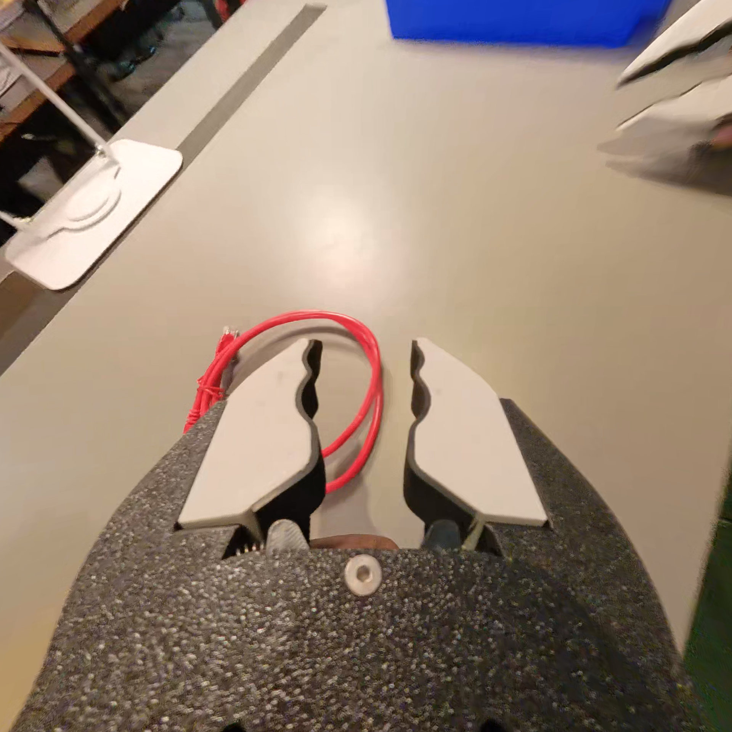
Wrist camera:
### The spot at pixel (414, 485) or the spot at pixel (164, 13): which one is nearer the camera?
the spot at pixel (414, 485)

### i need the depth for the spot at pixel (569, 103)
295 mm

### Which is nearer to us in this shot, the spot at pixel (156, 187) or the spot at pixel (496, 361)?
the spot at pixel (496, 361)

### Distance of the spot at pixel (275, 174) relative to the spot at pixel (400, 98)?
168 mm

